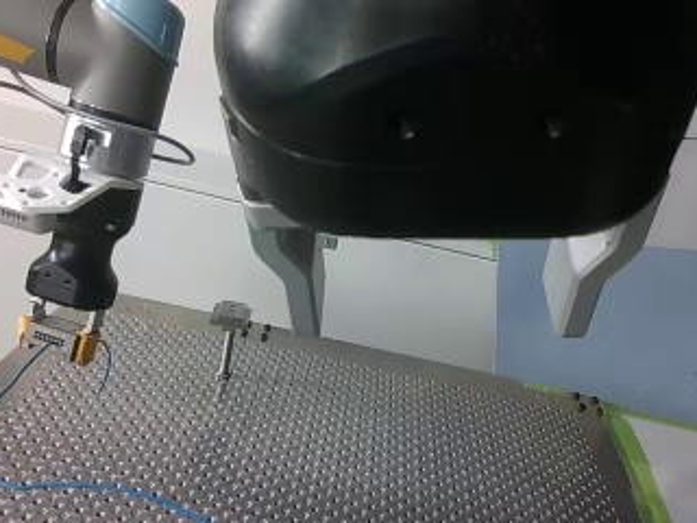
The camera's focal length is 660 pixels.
<question>What is the depth value of the clip-topped post at 227,327?
A. 409mm B. 805mm</question>
<answer>B.</answer>
<question>Distance of the spot at pixel 249,467 relative to the clip-topped post at 227,327?
A. 166mm B. 84mm C. 43mm D. 22mm</question>
<answer>A.</answer>
<question>Find the depth of the spot at pixel 18,149.
A. 694mm B. 1456mm C. 1005mm</question>
<answer>B.</answer>
<question>which one closer to camera, the spot at pixel 401,367 or the spot at pixel 140,155?
A. the spot at pixel 140,155 B. the spot at pixel 401,367</question>
<answer>A.</answer>
